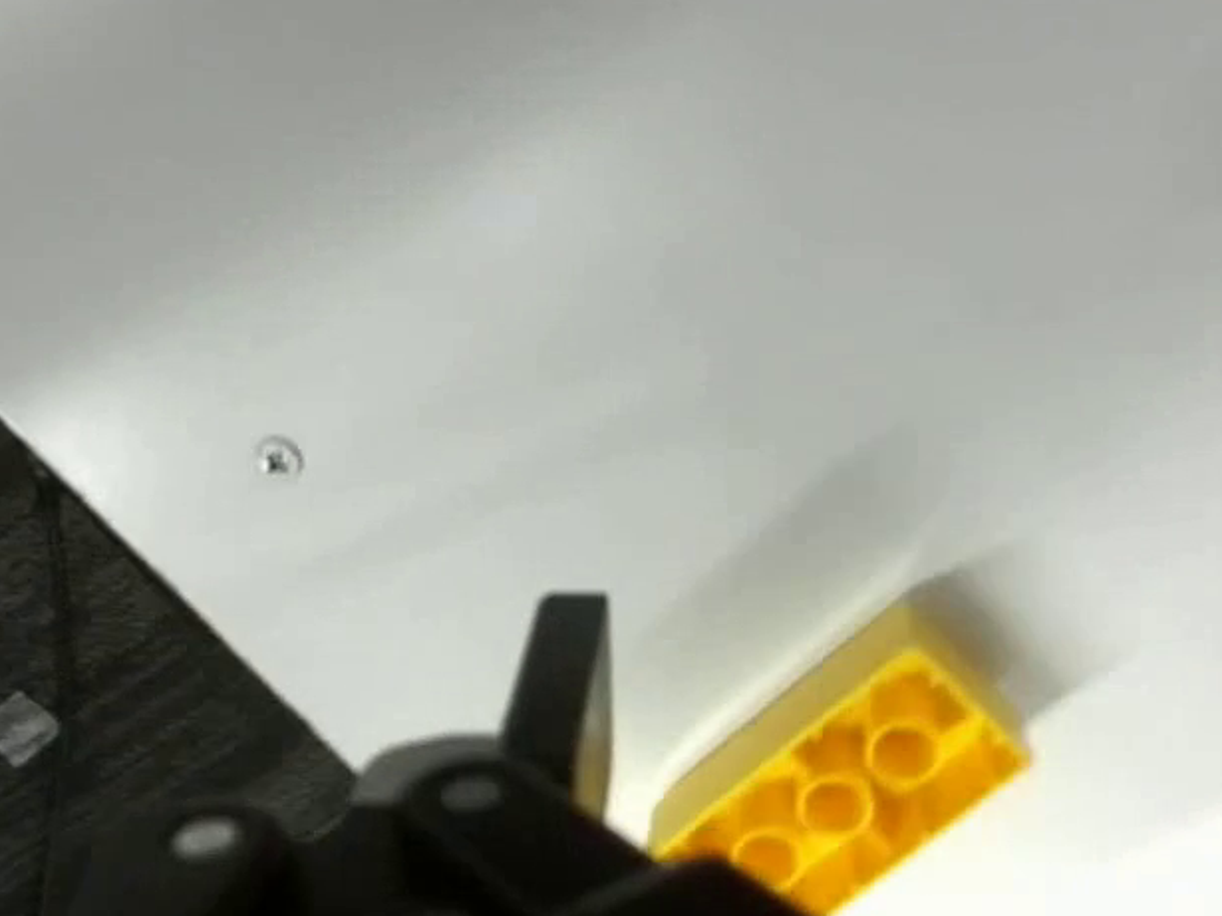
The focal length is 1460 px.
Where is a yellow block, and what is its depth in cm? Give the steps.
Pixel: (881, 746)
Endpoints: (769, 703), (899, 863)
Span in pixels = sqrt((899 - 769)^2 + (863 - 703)^2) = 206 px
True span: about 3.6 cm
Distance = focal length * true span / span in pixels = 1460 * 3.6 / 206 = 25.5 cm
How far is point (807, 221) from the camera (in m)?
0.235
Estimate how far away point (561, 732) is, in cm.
12.6
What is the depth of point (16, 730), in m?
1.200
